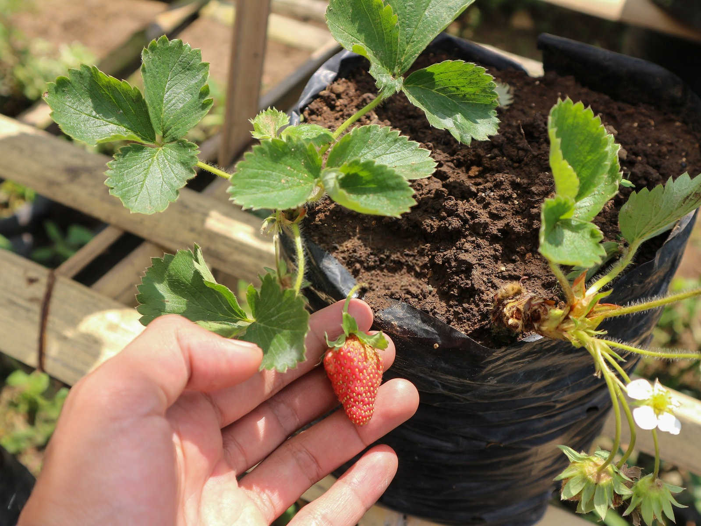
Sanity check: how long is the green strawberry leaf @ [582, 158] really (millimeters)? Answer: ~49 mm.
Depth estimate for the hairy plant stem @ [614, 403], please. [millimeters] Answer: ~389 mm.
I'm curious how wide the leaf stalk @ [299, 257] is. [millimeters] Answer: ~3 mm.
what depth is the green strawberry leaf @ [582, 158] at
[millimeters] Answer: ~390 mm.
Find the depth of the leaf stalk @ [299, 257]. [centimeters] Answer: ~39.7 cm.
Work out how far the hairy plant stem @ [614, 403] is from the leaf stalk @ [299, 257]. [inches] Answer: ~5.7 in.
